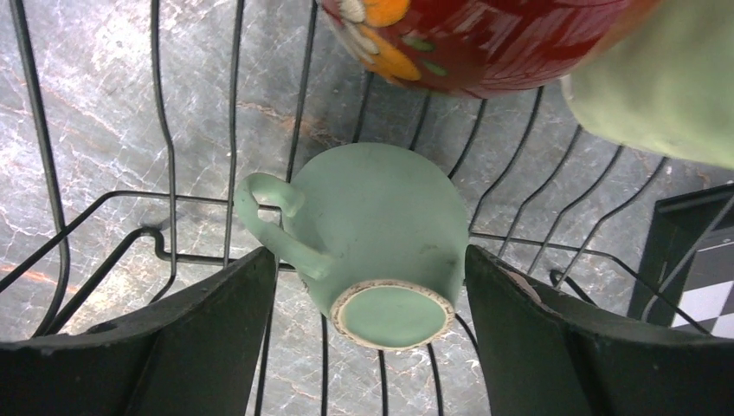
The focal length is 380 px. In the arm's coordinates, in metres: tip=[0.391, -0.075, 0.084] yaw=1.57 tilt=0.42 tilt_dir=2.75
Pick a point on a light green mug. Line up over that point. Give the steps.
Light green mug: at (370, 240)
Spot straight below the gripper: (368, 255)
Error right in the image: about -0.001 m
Error up in the image: about 0.016 m
Image right, in the arm's axes = (cos(yaw), sin(yaw)) = (cos(1.57), sin(1.57)) = (0.001, 1.000)
Image up, in the arm's axes = (-sin(yaw), cos(yaw)) = (-1.000, 0.001)
Move = error right * image right + error up * image up = -0.001 * (0.001, 1.000) + 0.016 * (-1.000, 0.001) = (-0.016, -0.001) m
Goal = tip + move = (0.391, -0.075) + (-0.016, -0.001) = (0.375, -0.076) m
Distance to move = sqrt((-0.016)^2 + (-0.001)^2) = 0.016 m
Lined up before moving (within 0.02 m)? 0.016 < 0.02, so yes
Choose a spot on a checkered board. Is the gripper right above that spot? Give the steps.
Checkered board: at (707, 299)
Spot straight below the gripper: (368, 255)
Error right in the image: about 0.242 m
Error up in the image: about -0.091 m
Image right, in the arm's axes = (cos(yaw), sin(yaw)) = (cos(1.57), sin(1.57)) = (0.001, 1.000)
Image up, in the arm's axes = (-sin(yaw), cos(yaw)) = (-1.000, 0.001)
Move = error right * image right + error up * image up = 0.242 * (0.001, 1.000) + (-0.091) * (-1.000, 0.001) = (0.091, 0.242) m
Goal = tip + move = (0.391, -0.075) + (0.091, 0.242) = (0.482, 0.167) m
Distance to move = sqrt(0.091^2 + 0.242^2) = 0.259 m
Lined up (within 0.02 m)? 0.259 >= 0.02, so no
